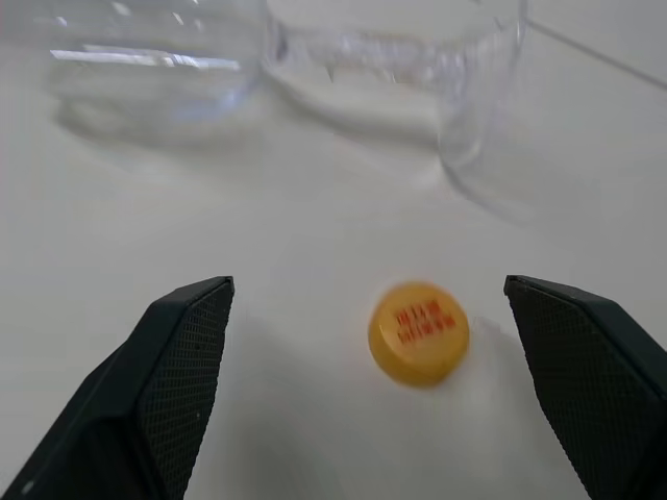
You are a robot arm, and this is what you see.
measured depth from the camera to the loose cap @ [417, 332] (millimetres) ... 110
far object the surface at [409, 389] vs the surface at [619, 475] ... surface at [409, 389]
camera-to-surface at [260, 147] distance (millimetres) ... 164
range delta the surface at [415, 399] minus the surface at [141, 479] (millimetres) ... 50
